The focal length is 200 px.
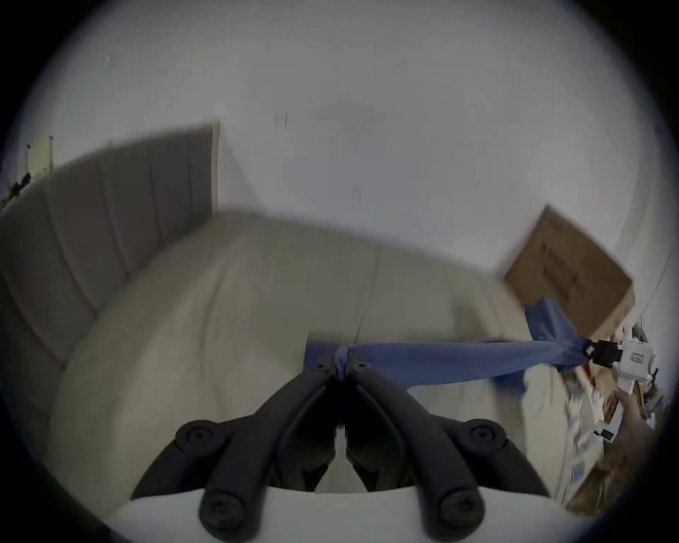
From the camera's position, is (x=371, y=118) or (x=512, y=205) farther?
(x=512, y=205)

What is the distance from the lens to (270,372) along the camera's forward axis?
28.7cm

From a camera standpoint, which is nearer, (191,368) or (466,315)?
(191,368)

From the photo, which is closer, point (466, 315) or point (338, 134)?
point (466, 315)

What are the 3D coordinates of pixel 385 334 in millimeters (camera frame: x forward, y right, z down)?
(405, 96, 131)

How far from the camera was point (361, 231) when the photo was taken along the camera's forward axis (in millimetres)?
762

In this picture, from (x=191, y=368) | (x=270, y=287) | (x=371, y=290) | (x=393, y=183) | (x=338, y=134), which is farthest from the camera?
(x=393, y=183)

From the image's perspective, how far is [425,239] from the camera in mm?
822

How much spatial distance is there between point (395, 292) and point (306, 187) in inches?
20.01

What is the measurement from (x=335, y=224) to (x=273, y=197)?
0.915 feet

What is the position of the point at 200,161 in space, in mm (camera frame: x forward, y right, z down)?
(534, -499, -398)

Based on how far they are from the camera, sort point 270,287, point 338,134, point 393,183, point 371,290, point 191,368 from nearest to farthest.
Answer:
point 191,368 < point 270,287 < point 371,290 < point 338,134 < point 393,183

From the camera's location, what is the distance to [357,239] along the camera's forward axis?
70.4 centimetres

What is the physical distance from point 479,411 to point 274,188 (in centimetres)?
94.1

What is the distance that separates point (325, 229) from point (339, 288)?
302mm

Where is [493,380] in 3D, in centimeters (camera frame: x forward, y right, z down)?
(34.8, 37.5, 26.4)

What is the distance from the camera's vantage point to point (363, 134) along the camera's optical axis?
1.915 ft

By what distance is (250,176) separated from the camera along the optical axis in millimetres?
694

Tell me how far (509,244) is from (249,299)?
1.148 metres

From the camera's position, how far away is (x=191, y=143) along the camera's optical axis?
0.448m

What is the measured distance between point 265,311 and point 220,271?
0.169 metres

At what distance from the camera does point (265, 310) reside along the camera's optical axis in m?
0.382

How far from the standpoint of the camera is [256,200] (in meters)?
0.757
